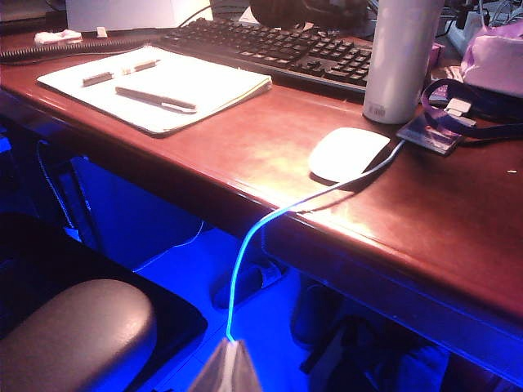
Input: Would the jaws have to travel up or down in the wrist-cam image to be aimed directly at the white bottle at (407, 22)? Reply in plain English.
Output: Up, in its own frame.
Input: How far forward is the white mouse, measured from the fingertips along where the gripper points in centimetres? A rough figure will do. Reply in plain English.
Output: Estimated 30 cm.
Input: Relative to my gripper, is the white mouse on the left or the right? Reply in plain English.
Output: I'd say right.
